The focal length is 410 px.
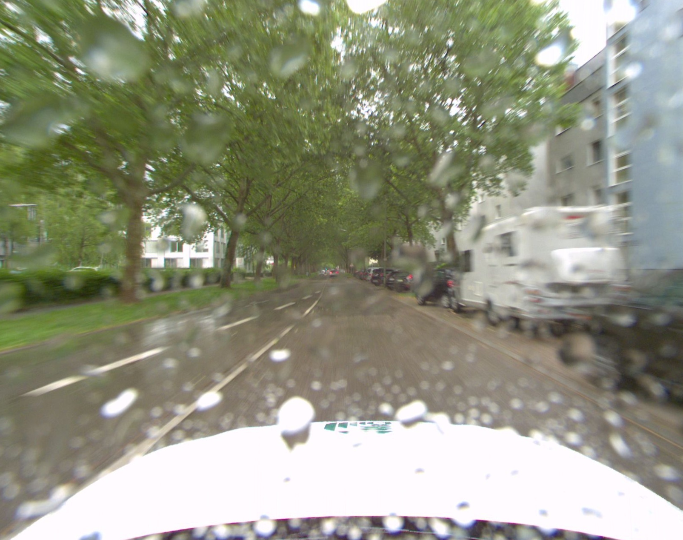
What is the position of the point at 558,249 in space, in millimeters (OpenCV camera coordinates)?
(4574, -419, 8538)

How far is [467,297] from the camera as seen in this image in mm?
12378

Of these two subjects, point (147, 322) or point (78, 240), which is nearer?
point (147, 322)

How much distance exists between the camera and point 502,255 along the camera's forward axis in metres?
9.65

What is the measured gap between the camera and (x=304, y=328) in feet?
36.6

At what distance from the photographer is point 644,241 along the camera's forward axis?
20.3m

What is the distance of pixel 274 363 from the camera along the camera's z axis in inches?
280

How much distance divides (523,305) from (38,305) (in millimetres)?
19898

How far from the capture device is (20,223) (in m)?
36.3

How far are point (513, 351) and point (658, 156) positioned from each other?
18149mm

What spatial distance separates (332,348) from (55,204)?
154ft

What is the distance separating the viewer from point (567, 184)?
93.5 feet

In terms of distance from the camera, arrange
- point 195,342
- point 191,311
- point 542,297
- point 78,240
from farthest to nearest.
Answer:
point 78,240 → point 191,311 → point 195,342 → point 542,297

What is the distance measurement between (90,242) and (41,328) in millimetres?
44497

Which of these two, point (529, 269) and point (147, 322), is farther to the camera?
point (147, 322)

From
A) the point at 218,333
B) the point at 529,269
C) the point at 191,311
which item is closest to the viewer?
the point at 529,269

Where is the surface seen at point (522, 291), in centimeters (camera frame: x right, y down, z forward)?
(387, 45, 866)

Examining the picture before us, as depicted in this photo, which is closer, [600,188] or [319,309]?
[319,309]

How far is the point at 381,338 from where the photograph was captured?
919 centimetres

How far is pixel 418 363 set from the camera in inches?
269

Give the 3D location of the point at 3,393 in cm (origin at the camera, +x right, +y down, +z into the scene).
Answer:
(-464, 167, 585)

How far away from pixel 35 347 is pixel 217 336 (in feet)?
13.2

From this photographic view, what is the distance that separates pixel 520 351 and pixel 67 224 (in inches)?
1973
